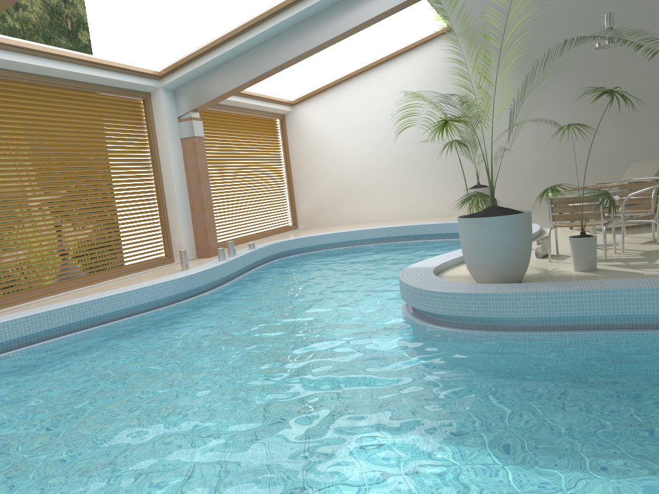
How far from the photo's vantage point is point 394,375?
389cm

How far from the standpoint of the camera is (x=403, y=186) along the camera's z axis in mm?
13968

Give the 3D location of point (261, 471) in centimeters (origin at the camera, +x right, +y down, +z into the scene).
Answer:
(-33, 109, 277)

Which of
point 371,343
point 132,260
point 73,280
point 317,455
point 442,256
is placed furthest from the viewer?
point 132,260

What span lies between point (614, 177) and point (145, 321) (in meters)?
10.3

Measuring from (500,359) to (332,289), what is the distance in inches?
141

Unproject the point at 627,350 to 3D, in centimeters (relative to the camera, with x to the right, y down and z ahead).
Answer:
(202, 70, 388)

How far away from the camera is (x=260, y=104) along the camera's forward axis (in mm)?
13198

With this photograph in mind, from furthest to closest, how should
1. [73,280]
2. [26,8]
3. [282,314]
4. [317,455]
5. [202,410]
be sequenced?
[26,8] > [73,280] > [282,314] > [202,410] > [317,455]

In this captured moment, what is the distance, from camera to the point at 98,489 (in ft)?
9.10

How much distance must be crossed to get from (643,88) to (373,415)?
11.4 m

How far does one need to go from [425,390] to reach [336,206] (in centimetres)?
1130

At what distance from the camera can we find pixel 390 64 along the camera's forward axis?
13.7 metres

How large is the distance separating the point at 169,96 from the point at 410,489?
904 cm

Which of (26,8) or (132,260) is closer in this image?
(132,260)

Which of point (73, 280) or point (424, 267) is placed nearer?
point (424, 267)

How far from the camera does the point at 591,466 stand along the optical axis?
2481 millimetres

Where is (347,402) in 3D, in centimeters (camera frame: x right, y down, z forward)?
(11, 96, 352)

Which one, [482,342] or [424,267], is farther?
[424,267]

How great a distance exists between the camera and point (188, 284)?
25.4ft

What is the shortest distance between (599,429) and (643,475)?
44cm

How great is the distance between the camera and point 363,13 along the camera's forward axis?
876 centimetres

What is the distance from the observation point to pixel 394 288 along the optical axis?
6945 mm
